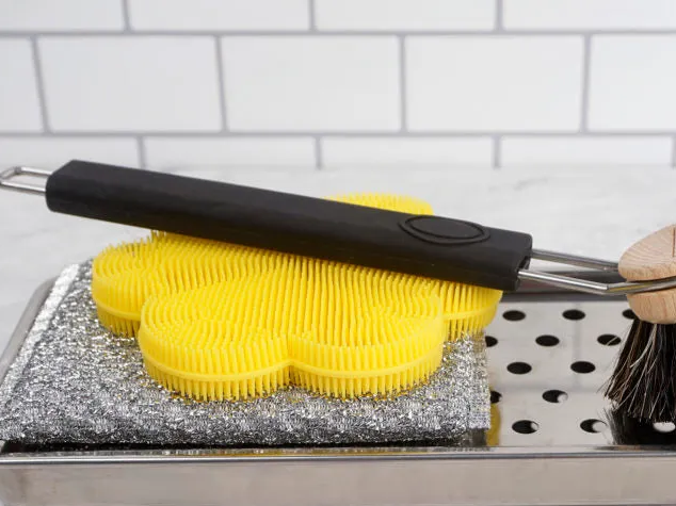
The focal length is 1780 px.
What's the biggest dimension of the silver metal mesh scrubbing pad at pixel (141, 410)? 135 millimetres
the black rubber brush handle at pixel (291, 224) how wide 17 millimetres
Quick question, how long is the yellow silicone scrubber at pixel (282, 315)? 109 millimetres
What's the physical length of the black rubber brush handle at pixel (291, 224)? 144 millimetres
